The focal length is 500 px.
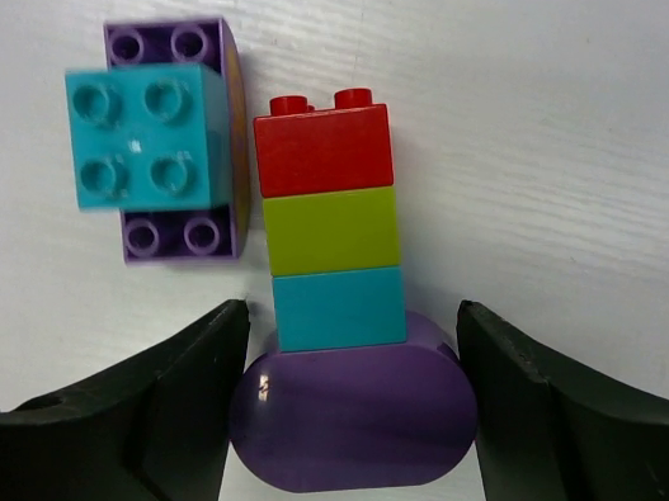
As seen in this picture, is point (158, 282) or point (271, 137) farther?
point (158, 282)

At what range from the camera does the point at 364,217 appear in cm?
11.7

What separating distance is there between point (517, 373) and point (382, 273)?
0.04 m

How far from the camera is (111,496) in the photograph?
7.0 cm

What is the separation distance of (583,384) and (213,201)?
8.5cm

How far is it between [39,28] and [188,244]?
0.08 meters

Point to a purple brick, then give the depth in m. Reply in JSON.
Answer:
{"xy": [175, 234], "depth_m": 0.134}

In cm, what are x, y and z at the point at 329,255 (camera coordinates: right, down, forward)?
(-0.1, 0.1, 11.8)

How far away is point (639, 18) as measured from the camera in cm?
13.5

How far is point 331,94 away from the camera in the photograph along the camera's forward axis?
0.473 feet

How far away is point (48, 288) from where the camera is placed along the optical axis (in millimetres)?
159

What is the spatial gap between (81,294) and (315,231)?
0.09 metres

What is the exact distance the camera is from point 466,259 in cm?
14.8

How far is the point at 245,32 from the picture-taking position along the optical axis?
144 mm

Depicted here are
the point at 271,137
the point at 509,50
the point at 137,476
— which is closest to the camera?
the point at 137,476

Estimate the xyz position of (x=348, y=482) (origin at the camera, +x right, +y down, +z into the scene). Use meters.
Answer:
(0.003, 0.057, 0.123)

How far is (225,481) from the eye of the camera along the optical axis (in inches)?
6.47
